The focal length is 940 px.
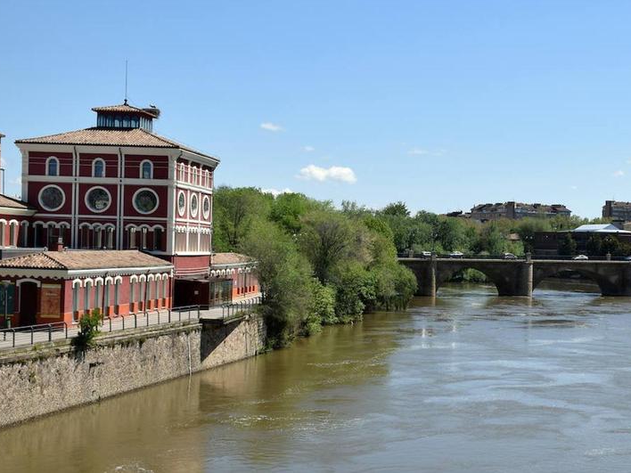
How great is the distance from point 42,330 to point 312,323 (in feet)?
83.5

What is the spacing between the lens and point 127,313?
47009mm

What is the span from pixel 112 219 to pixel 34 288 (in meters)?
15.6

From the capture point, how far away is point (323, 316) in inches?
2724

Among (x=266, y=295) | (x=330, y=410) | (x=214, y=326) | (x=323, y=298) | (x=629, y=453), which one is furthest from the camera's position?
(x=323, y=298)

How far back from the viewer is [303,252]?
238 feet

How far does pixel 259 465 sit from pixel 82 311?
14694mm

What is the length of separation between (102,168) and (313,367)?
17.5 metres

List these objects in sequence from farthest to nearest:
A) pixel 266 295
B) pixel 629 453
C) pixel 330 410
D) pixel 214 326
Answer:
pixel 266 295
pixel 214 326
pixel 330 410
pixel 629 453

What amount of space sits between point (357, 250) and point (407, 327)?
8438 millimetres

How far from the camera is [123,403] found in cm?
3771

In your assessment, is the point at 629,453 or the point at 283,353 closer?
the point at 629,453

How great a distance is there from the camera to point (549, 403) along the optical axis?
41372 mm

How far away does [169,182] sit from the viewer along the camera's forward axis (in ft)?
180

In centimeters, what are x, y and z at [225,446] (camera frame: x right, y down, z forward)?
(-314, 738, 3279)

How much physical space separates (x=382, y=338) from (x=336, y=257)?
464 inches

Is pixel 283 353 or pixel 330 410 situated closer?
pixel 330 410

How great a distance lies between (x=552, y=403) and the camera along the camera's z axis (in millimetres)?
41373

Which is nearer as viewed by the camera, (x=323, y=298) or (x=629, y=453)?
(x=629, y=453)

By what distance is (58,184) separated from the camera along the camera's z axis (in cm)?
5563

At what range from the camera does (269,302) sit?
55.1 meters

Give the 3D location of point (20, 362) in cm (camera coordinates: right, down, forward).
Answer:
(-1016, 433, 3219)

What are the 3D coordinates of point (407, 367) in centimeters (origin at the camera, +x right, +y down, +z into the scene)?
(501, 712, 5087)
